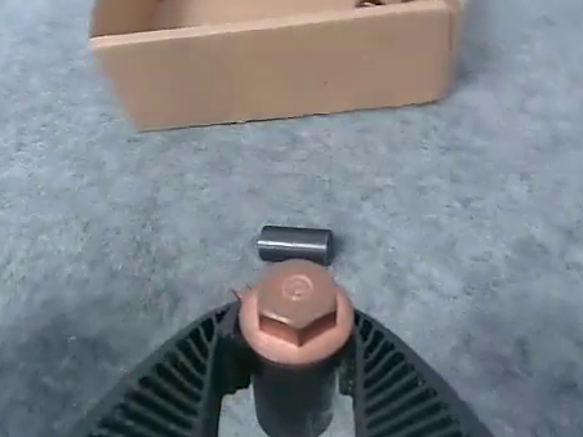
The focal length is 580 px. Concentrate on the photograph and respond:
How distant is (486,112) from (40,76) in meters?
0.291

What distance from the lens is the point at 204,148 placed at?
1.124 ft

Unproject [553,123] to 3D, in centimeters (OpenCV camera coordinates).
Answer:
(14.3, -5.2, 31.0)

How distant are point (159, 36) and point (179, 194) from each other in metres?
0.084

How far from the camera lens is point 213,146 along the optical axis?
342 millimetres

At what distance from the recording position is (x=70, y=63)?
15.88 inches

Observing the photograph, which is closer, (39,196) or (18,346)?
(18,346)

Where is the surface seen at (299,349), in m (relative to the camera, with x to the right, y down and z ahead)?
(0.002, 0.024, 0.108)

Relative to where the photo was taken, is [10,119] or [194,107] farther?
[10,119]

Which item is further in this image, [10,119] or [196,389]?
[10,119]

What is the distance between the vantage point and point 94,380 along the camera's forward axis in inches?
10.90

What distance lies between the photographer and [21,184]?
351mm

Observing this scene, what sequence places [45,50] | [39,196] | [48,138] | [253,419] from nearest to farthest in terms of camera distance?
1. [253,419]
2. [39,196]
3. [48,138]
4. [45,50]

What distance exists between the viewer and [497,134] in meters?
0.312

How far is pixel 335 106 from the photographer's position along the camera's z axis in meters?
0.333

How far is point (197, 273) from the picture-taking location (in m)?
0.298

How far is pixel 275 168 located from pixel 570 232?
0.157 meters

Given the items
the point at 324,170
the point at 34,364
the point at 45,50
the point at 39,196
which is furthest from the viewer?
the point at 45,50

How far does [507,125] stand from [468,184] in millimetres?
46

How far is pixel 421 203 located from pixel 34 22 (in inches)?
12.52

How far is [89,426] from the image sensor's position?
8.7 centimetres

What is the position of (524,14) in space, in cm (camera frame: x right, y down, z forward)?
(14.7, -12.9, 36.0)

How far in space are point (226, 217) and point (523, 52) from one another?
0.664 ft
